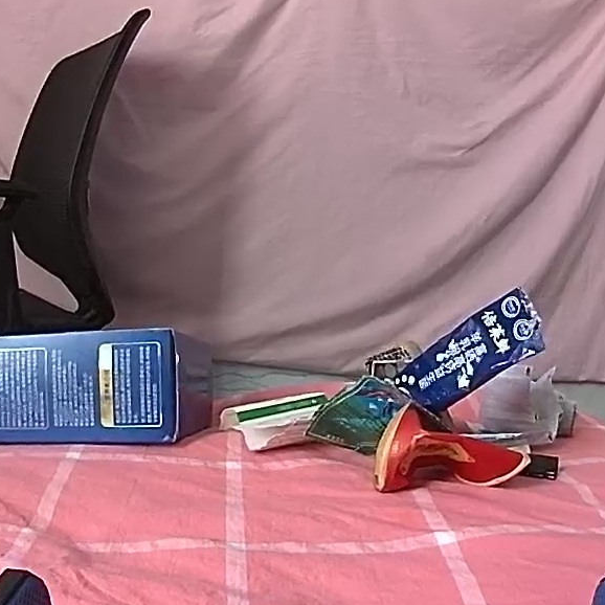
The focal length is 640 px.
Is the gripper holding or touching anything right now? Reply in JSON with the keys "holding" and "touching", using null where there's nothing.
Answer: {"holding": null, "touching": null}
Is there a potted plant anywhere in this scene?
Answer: No, there is no potted plant in view.
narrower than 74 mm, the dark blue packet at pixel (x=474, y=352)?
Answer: yes
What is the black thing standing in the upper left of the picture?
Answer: It is a black office-style chair.
